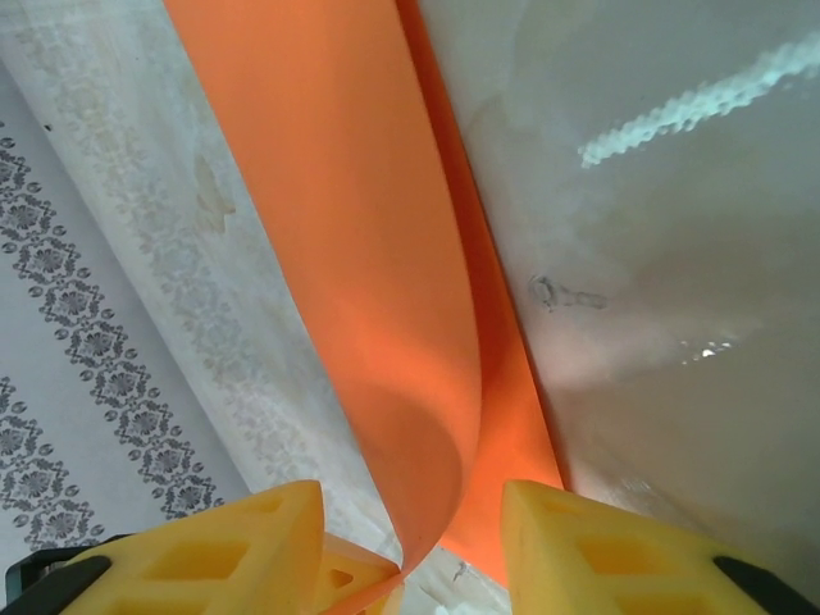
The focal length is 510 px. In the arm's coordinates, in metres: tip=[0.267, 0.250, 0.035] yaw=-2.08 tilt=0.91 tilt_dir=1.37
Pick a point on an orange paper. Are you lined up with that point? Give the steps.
Orange paper: pixel (326, 90)
Going straight down, the gripper lands at: (508, 430)
Error right in the image ≈ -0.052 m
Error up in the image ≈ 0.058 m
Image right, in the arm's axes = (cos(yaw), sin(yaw)) = (cos(-2.08), sin(-2.08)) = (-0.487, -0.873)
Image up, in the arm's axes = (-sin(yaw), cos(yaw)) = (0.873, -0.487)
Move = error right × image right + error up × image up = -0.052 × (-0.487, -0.873) + 0.058 × (0.873, -0.487) = (0.076, 0.017) m
New position = tip + move = (0.267, 0.250) + (0.076, 0.017) = (0.343, 0.267) m
Distance to move = √(0.076² + 0.017²) = 0.078 m
Lined up (within 0.02 m)? 0.078 ≥ 0.02, so no
